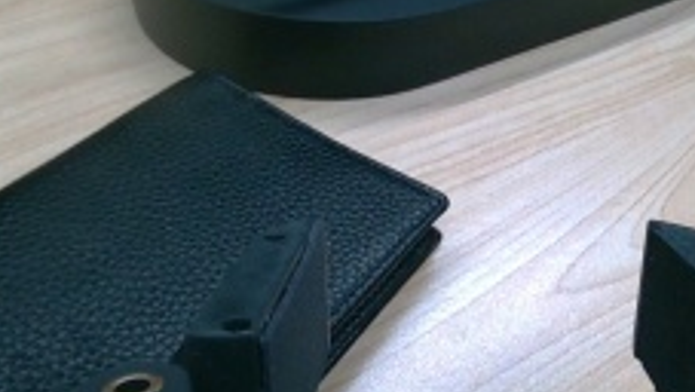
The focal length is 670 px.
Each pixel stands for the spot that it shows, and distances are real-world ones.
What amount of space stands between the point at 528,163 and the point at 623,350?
0.073m

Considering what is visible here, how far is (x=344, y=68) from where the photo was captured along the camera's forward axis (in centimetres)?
22.8

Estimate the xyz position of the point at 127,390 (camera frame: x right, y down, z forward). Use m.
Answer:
(-0.023, 0.020, 0.070)

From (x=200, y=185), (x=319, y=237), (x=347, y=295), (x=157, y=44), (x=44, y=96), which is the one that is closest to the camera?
(x=319, y=237)

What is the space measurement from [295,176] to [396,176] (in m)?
0.028

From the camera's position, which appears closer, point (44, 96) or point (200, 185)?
point (200, 185)

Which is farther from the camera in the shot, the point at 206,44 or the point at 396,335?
the point at 206,44

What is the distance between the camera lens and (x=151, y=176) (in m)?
0.184

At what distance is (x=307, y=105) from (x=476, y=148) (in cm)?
6.0

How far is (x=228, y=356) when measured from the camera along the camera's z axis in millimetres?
72

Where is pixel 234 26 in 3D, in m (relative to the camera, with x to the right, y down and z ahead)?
(-0.036, -0.055, 0.223)

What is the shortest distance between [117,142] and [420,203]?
3.41 inches

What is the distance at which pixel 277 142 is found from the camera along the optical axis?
19.5 centimetres

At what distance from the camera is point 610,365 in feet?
0.526

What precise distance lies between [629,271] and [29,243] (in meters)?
0.157

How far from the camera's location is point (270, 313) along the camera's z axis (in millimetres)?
77

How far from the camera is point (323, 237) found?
4.15 inches

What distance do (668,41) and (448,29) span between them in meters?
0.109

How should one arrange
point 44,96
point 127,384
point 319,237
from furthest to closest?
point 44,96
point 319,237
point 127,384

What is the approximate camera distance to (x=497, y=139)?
0.734 ft

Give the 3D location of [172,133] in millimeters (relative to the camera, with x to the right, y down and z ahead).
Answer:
(-49, -18, 197)

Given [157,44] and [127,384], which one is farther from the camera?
[157,44]

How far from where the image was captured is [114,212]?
0.174 m
